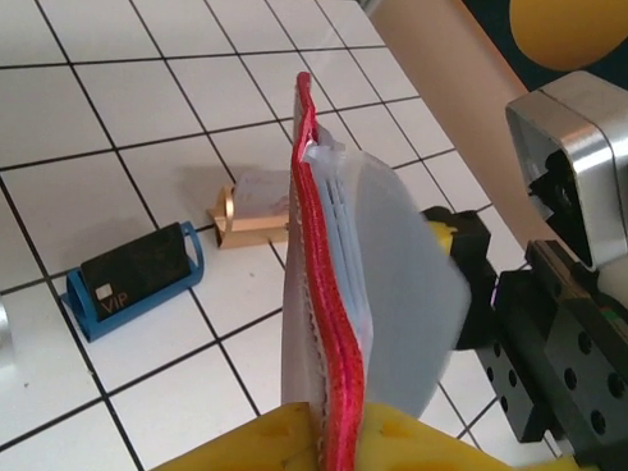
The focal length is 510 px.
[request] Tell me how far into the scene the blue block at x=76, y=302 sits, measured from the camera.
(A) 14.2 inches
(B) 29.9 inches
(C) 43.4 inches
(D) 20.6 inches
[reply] (A) 14.2 inches
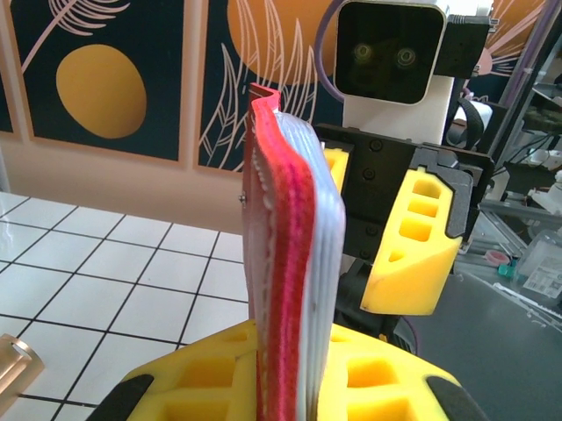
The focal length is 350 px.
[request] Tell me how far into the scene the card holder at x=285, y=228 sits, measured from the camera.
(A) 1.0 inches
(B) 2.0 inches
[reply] (B) 2.0 inches
